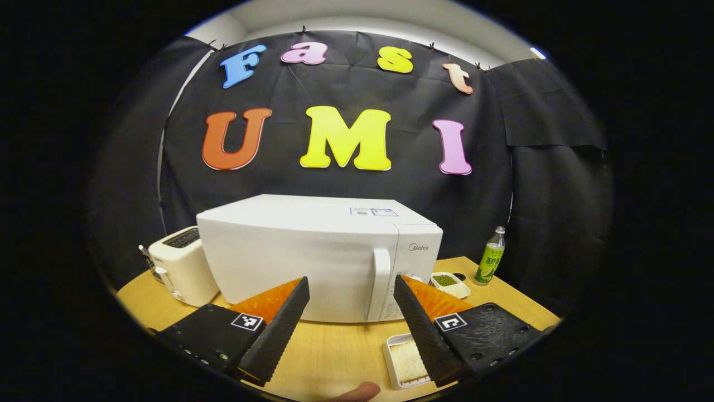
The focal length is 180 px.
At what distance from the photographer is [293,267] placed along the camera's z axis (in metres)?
0.230

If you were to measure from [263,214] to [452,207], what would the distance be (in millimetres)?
708

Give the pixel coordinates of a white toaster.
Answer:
(181, 271)

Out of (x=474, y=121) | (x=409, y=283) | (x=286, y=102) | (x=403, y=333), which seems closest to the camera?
(x=409, y=283)

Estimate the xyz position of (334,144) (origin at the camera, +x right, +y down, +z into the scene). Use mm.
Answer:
(-72, -243, 612)

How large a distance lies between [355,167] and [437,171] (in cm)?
33.4

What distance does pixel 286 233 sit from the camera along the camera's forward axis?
219 mm

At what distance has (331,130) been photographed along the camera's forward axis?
1.980 ft

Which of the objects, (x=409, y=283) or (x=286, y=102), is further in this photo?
(x=286, y=102)

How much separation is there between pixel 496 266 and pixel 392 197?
1.491 ft

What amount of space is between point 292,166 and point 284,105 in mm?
290

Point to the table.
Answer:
(334, 357)

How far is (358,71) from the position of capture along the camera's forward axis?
575 millimetres

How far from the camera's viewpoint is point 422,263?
9.18 inches

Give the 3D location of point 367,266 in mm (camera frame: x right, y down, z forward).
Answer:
(19, 98, 235)

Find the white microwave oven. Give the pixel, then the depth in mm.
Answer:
(312,257), 228 mm

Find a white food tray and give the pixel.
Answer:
(404, 363)

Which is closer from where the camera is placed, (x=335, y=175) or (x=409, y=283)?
(x=409, y=283)

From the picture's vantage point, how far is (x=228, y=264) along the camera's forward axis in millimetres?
225

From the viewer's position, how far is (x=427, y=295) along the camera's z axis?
0.333ft

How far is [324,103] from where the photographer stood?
58.7 cm
